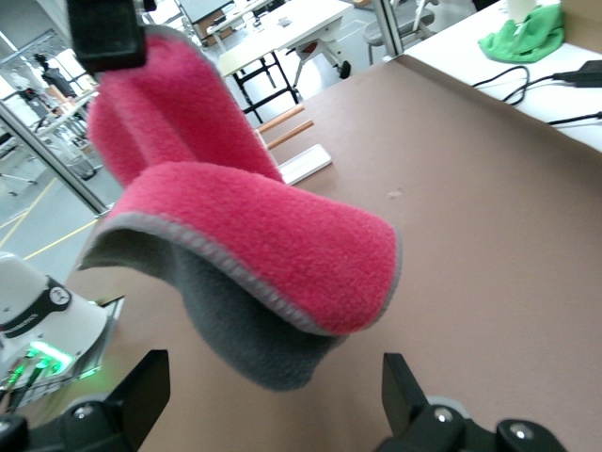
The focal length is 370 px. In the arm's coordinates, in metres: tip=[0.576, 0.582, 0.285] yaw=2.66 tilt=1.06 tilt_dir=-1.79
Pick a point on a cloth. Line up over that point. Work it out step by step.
Cloth: pixel (254, 246)
Where the gripper would land: (279, 360)
Offset right in the image ~ 0.025 m (measured in the arm's xy plane; from this camera angle, the point appears left of the landing spot)
Offset up in the image ~ 0.000 m
Image right, in the arm's axes = (cos(yaw), sin(yaw)) = (cos(2.66), sin(2.66)) = (-0.886, 0.463)
Image up, in the arm's axes = (-sin(yaw), cos(yaw)) = (-0.463, -0.886)
Move = offset right * image right + offset up * image up = 0.025 * (-0.886, 0.463) + 0.000 * (-0.463, -0.886) = (-0.022, 0.012) m
Target = tip + move = (0.576, 0.582) + (-0.022, 0.012) = (0.554, 0.594) m
Distance to move = sqrt((-0.022)**2 + 0.012**2) = 0.025 m
Lined up already (within 0.02 m)? 0.025 >= 0.02, so no
